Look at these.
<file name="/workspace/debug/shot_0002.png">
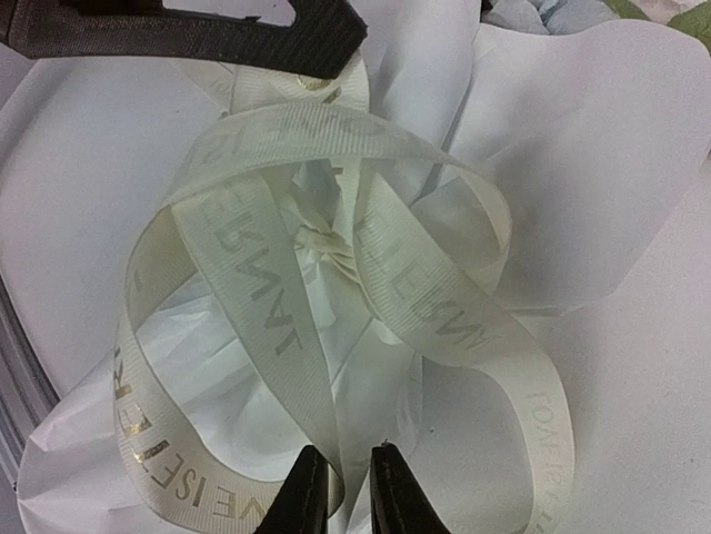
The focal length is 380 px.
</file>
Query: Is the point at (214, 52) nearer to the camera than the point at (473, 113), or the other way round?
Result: That would be the point at (214, 52).
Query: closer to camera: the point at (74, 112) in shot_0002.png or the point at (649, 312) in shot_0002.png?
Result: Closer: the point at (649, 312) in shot_0002.png
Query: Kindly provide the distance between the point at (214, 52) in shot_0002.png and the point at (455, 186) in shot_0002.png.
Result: About 7.3 cm.
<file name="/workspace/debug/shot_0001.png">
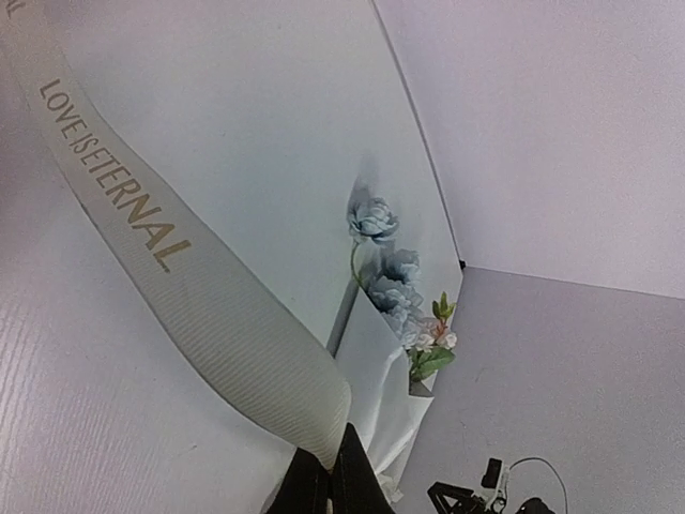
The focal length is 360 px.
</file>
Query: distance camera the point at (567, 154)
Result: Depth: 50.8 cm.
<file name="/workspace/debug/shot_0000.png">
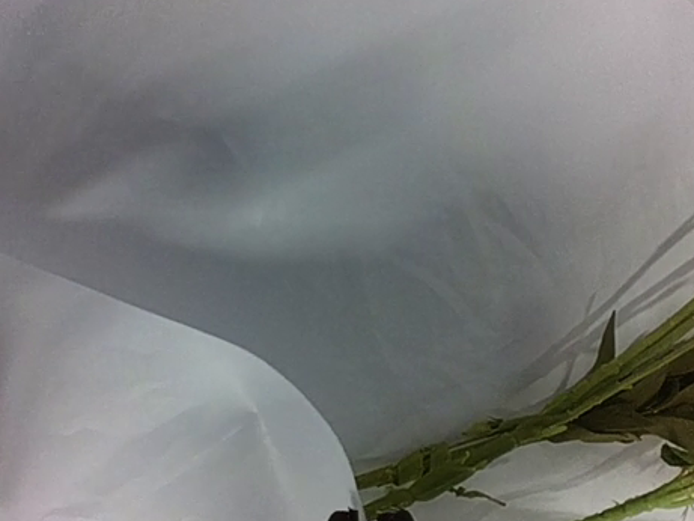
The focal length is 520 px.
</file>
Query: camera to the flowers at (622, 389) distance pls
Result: The camera is 15.7 cm from the flowers at (622, 389).
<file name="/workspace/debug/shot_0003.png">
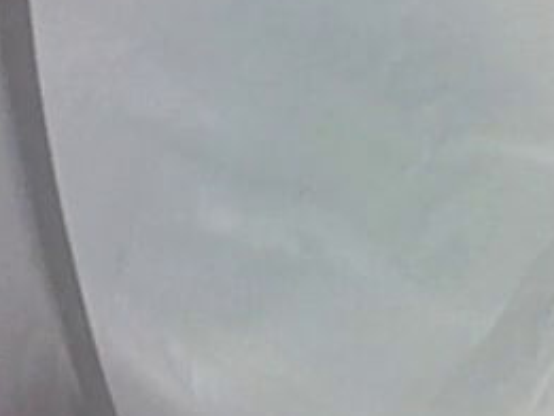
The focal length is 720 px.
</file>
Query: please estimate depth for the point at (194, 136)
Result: Depth: 20.5 cm.
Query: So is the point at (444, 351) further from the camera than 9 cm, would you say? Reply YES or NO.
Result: YES
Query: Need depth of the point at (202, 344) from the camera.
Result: I'd say 20.0 cm.
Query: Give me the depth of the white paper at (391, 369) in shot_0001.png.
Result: Roughly 36.1 cm.
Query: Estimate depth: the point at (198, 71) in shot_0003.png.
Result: That's 20.8 cm.
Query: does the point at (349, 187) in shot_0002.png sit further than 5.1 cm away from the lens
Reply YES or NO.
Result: YES
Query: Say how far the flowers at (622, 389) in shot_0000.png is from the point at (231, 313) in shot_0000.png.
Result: Best guess: 13.5 cm.
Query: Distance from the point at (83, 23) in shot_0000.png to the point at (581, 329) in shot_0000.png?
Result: approx 22.0 cm
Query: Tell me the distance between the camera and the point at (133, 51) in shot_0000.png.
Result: It's roughly 15.9 cm from the lens.
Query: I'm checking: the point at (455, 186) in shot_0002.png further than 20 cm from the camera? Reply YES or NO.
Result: NO
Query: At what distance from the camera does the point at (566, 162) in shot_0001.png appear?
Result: 52.3 cm.
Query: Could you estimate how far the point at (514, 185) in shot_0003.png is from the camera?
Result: Roughly 23.9 cm.
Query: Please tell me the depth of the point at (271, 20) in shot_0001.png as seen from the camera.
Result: The point at (271, 20) in shot_0001.png sits about 24.6 cm away.
